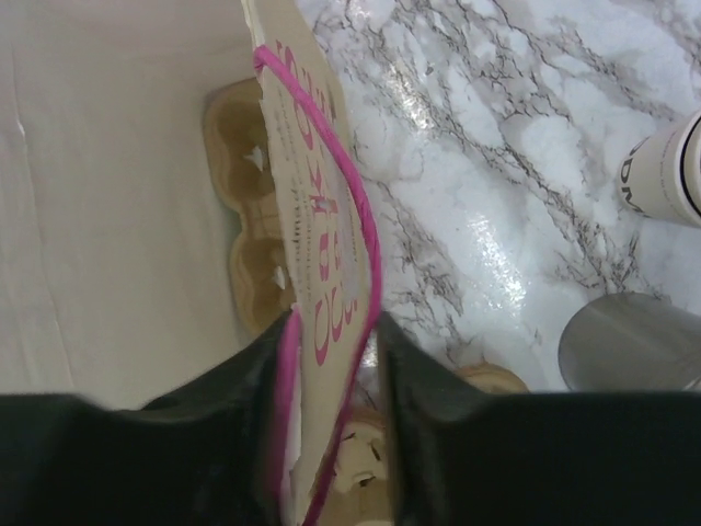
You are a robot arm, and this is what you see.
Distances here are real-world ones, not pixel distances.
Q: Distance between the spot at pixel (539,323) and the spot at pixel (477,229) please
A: 9.7cm
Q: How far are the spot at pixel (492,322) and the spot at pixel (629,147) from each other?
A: 17.8cm
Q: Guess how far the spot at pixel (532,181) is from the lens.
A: 35.4cm
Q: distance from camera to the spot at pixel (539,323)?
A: 36.8cm
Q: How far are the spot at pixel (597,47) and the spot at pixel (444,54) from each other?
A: 11.9cm
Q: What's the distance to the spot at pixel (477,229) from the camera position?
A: 36.7cm
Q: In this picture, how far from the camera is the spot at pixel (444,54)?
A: 35.4cm
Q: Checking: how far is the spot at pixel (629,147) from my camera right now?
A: 33.9cm
